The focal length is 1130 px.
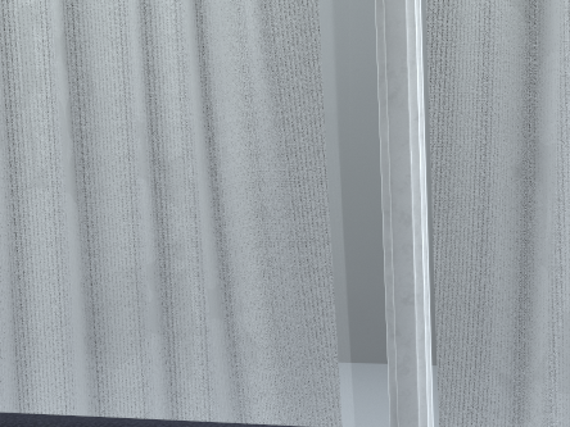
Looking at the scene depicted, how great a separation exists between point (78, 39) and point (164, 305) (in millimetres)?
519

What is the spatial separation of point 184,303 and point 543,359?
0.64 m

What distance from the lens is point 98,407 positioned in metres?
2.16

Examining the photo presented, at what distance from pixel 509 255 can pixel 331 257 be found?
1.01 feet

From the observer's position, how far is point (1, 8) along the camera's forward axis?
2043 millimetres

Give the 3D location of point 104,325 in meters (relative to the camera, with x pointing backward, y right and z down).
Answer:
(-2.13, -0.34, 0.21)

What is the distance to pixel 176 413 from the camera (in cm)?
215

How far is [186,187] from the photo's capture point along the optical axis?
2.10 meters

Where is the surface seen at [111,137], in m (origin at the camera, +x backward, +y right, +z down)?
(-2.09, -0.32, -0.14)

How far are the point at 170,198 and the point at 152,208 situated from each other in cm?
4

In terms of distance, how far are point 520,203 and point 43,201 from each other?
0.88m

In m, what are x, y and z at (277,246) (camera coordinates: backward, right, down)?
(-2.09, -0.01, 0.06)

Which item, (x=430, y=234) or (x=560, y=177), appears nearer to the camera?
(x=560, y=177)

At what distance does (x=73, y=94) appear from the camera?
2.03 metres

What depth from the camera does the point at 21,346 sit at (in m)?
2.17

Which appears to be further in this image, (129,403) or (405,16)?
(129,403)

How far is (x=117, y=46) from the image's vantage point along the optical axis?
2071 millimetres

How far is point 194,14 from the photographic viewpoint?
1.97 metres

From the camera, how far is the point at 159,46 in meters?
2.03

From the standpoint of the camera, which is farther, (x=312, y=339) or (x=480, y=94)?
(x=312, y=339)

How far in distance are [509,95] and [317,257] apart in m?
0.44
